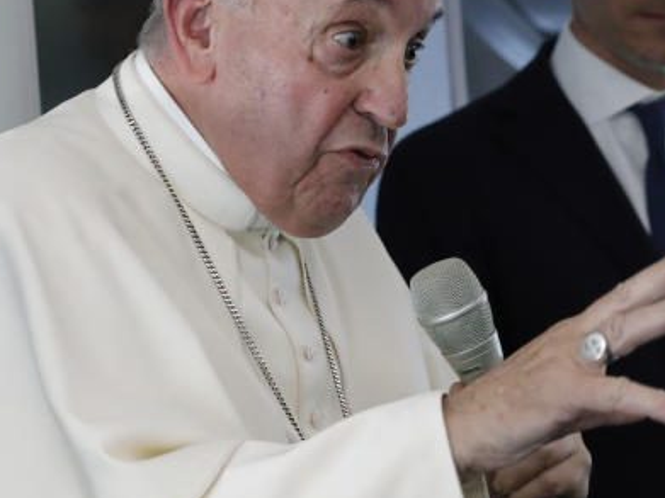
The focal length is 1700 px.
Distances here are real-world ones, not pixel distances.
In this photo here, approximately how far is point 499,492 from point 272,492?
355 millimetres

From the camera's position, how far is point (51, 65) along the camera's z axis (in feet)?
7.41

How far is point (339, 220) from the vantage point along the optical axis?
1714 mm

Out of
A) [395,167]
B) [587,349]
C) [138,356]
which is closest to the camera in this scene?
[587,349]

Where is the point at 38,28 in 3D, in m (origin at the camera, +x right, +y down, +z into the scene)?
(-0.38, -0.28, 2.24)

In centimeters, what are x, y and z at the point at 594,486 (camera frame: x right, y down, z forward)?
(39, 36, 252)

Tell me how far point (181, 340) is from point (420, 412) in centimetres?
28

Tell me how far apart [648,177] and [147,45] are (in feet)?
3.60

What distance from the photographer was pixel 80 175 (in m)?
1.65

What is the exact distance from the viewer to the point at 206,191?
1.73 meters

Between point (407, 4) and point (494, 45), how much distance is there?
3.74m

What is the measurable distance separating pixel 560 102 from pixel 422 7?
1047 millimetres

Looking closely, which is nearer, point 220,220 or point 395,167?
point 220,220

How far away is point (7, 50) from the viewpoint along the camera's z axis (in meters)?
2.15

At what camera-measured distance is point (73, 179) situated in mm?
1636

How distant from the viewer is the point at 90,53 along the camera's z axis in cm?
230

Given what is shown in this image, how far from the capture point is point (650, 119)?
2699 millimetres

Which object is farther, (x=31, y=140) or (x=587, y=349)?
(x=31, y=140)

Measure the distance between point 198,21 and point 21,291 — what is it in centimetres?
33

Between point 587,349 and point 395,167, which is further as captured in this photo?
point 395,167

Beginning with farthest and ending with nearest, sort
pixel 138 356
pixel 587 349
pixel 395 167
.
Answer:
pixel 395 167 → pixel 138 356 → pixel 587 349

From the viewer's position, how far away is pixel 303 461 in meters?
1.37

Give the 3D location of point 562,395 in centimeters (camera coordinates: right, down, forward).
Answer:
(17, 11, 127)
